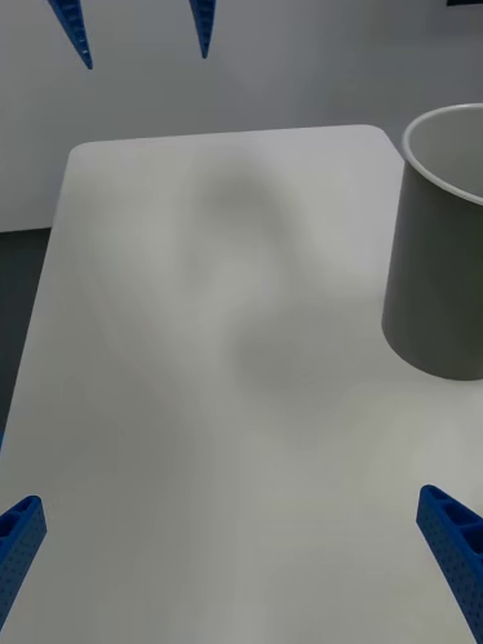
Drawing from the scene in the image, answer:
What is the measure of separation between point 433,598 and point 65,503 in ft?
1.043

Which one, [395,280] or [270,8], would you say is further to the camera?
[270,8]

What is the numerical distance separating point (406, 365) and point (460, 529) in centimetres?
44.0

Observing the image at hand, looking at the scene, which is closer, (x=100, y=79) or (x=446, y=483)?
(x=446, y=483)

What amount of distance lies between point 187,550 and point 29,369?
0.260 metres

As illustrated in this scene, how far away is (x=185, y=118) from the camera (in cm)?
175.1

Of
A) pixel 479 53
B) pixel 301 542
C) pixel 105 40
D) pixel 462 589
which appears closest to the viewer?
pixel 462 589

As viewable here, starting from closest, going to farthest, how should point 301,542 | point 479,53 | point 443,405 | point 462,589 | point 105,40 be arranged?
point 462,589
point 301,542
point 443,405
point 105,40
point 479,53

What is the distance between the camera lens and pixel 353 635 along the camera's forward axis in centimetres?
37.2

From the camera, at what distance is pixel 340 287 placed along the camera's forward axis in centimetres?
66.0

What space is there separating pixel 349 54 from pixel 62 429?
168.9cm

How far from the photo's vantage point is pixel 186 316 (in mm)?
607

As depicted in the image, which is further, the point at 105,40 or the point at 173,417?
the point at 105,40

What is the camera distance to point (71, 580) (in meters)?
0.381

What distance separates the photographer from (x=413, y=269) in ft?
1.616

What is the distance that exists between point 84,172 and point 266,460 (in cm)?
60.3

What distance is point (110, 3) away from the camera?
1432 millimetres

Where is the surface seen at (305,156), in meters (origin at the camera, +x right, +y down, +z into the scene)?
(0.112, -0.290, 0.918)

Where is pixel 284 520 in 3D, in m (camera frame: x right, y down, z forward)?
(0.038, 0.174, 0.432)

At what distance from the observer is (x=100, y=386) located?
0.523 m

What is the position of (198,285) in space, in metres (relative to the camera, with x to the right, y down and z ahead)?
(-0.055, -0.045, 0.649)

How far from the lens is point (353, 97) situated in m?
1.859

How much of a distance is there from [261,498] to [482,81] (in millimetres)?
2014
